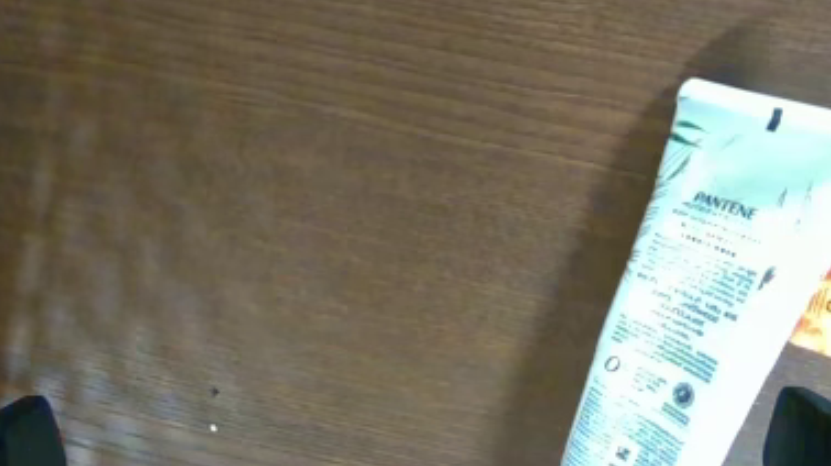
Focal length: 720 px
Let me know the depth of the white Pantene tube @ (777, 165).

around 23.0 centimetres

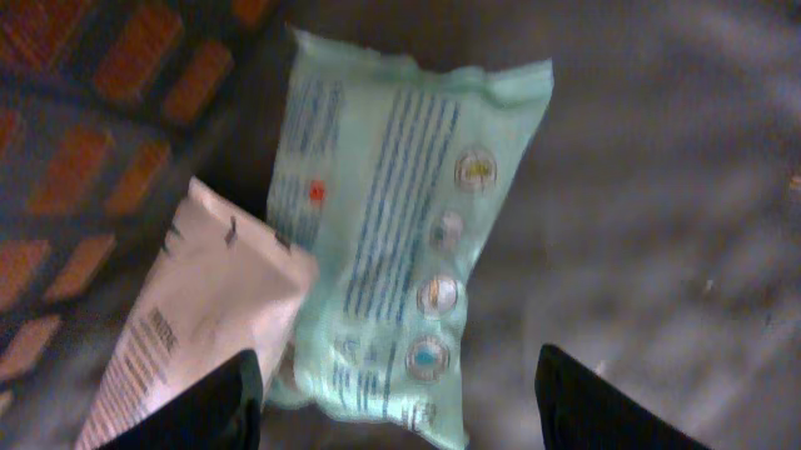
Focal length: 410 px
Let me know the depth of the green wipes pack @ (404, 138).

around 10.8 centimetres

